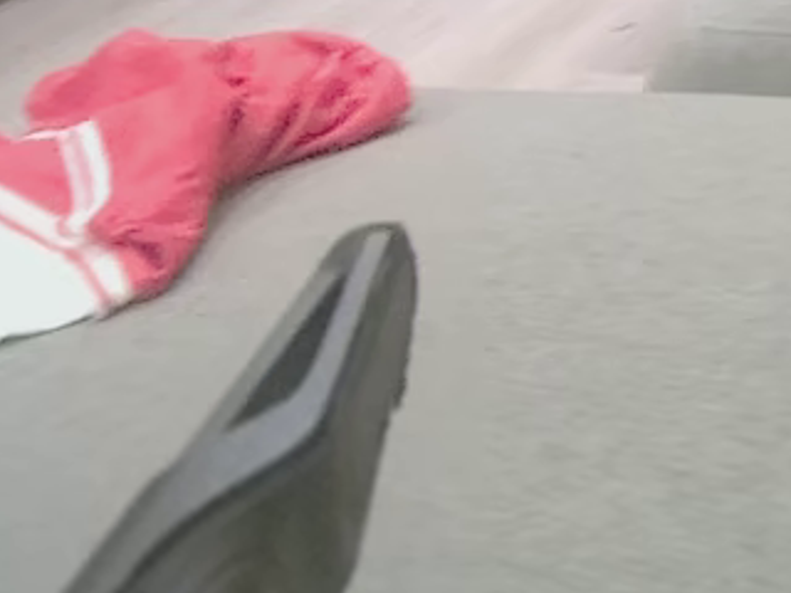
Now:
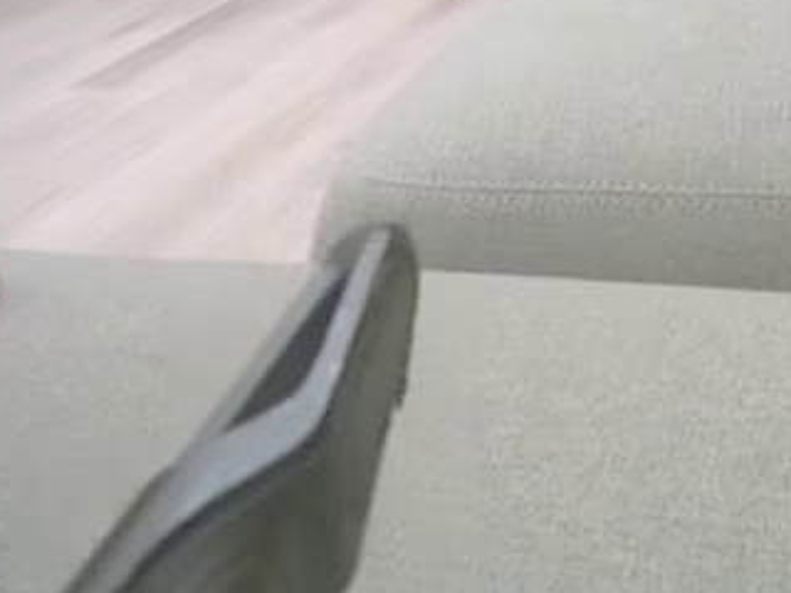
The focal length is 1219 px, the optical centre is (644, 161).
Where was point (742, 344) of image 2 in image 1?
out of view
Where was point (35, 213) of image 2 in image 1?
hidden
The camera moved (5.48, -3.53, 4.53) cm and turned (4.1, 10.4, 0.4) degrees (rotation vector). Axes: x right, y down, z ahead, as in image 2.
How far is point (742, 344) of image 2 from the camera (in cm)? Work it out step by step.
Match in image 1: out of view, so can't triangulate
Depth by eye ≈ 39.1 cm
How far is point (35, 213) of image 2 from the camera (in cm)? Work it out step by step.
Match in image 1: hidden, so can't triangulate
Depth by eye ≈ 145.5 cm
